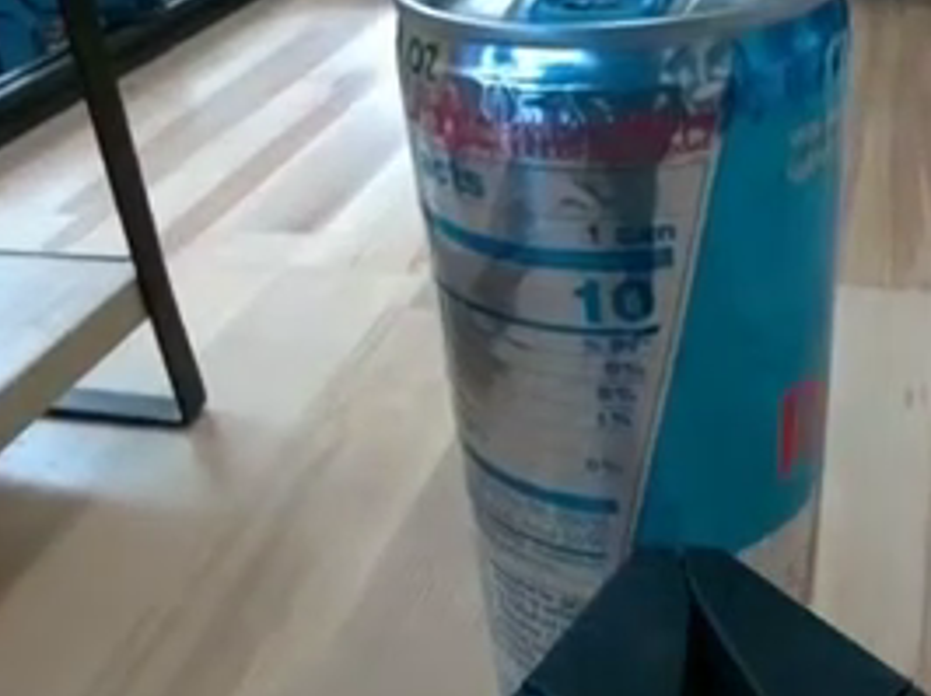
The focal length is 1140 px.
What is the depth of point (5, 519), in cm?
27.7
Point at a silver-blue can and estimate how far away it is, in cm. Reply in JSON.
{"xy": [624, 40], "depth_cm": 11.1}
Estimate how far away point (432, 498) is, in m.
0.272
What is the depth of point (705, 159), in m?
0.117
